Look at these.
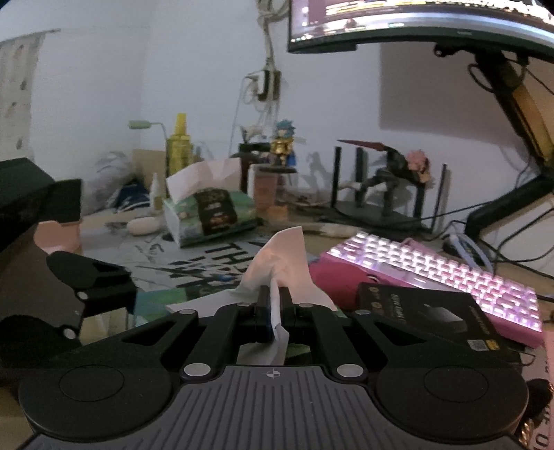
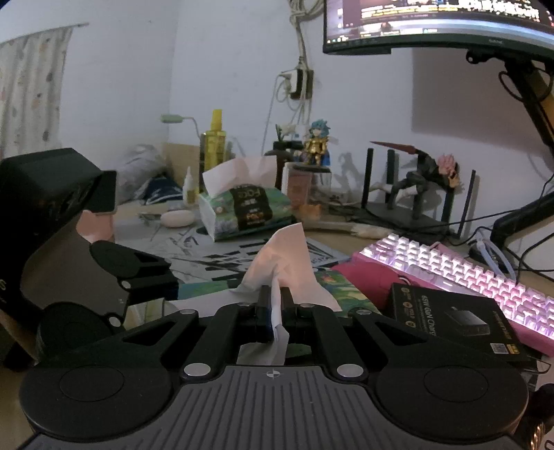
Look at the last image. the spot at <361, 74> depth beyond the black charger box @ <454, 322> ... 44 centimetres
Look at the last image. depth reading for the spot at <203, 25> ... 116 centimetres
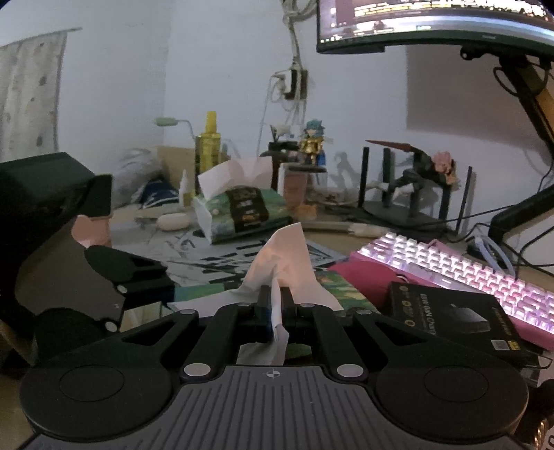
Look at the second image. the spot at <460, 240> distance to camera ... 45 centimetres
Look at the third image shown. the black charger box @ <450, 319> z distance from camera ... 17 centimetres
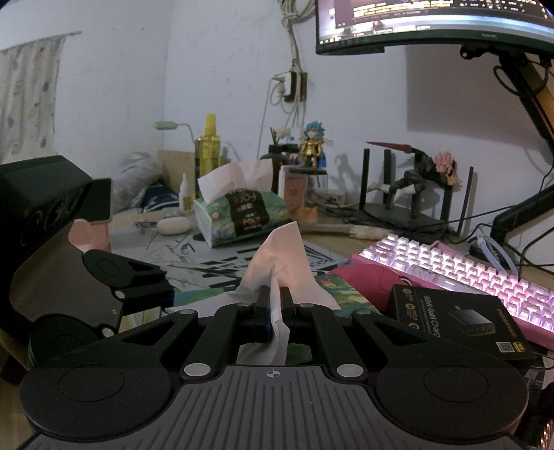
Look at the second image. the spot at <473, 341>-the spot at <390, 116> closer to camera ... the spot at <473, 341>
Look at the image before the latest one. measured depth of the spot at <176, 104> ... 150 centimetres
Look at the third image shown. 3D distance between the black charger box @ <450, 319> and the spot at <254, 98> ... 101 centimetres
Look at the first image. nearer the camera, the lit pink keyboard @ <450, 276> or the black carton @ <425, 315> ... the black carton
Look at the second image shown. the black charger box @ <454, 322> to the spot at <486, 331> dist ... 3 centimetres
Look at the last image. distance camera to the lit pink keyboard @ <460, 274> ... 26 centimetres
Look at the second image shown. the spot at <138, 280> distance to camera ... 16 centimetres
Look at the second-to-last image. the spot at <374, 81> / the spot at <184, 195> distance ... 57 centimetres
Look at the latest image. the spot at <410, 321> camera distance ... 17 centimetres
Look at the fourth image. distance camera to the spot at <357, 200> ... 69 centimetres
